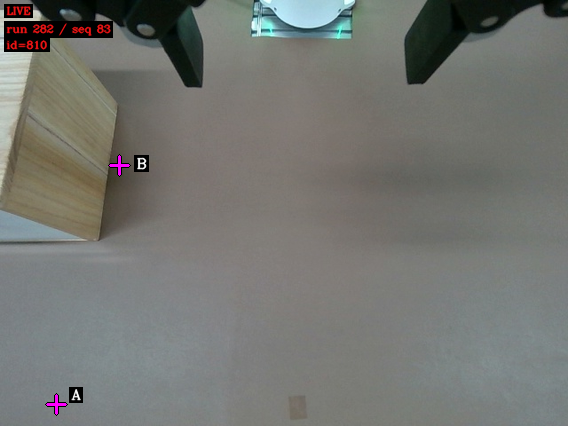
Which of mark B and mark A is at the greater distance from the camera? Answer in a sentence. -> Of mark B and mark A, the more remote from the camera is mark B.
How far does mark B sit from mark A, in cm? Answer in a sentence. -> distance from mark A to mark B is roughly 36.9cm
